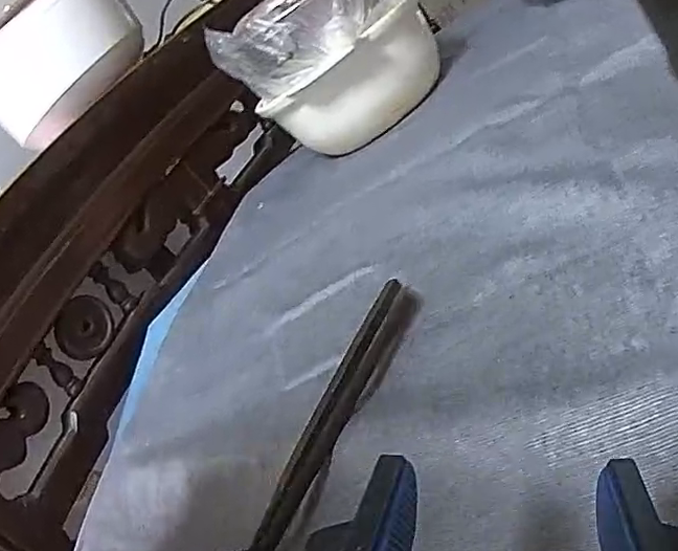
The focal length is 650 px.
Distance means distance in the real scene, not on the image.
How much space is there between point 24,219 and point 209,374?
0.271m

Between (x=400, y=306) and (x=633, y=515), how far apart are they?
228 mm

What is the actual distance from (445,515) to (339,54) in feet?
1.281

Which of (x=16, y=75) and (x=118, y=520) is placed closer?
(x=118, y=520)

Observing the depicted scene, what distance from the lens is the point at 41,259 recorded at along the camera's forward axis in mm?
557

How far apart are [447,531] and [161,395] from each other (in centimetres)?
32.0

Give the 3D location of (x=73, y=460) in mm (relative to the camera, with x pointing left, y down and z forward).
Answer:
(247, 158, 532)

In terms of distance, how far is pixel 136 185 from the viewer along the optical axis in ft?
2.131

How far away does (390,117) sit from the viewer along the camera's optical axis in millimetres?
543

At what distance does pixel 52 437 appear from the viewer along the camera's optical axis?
1.726 feet

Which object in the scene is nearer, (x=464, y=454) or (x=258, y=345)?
(x=464, y=454)

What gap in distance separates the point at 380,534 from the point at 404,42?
0.488 m

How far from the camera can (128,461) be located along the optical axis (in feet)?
1.385

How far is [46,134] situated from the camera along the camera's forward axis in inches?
28.68

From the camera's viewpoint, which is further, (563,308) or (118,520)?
(118,520)

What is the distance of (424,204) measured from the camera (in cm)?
38.0

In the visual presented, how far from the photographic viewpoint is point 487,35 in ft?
1.910

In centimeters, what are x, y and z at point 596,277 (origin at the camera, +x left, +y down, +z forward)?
(-9.5, 0.0, 22.6)

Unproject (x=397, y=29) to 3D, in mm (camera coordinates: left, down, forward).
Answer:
(-41, -206, 514)

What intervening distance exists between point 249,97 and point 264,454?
0.588m

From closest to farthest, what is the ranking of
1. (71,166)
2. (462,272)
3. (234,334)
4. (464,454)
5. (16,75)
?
1. (464,454)
2. (462,272)
3. (234,334)
4. (71,166)
5. (16,75)

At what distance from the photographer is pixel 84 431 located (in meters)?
0.547

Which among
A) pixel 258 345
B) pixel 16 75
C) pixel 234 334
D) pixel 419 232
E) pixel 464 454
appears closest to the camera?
pixel 464 454
